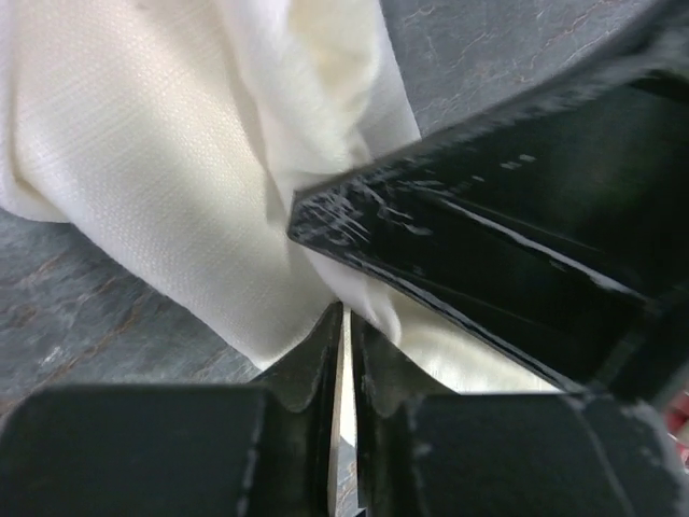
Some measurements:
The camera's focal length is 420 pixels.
- range to the point at 628,206: 7.8 centimeters
- range to the point at 402,283: 10.5 centimeters
- range to the point at 584,237: 8.4 centimeters
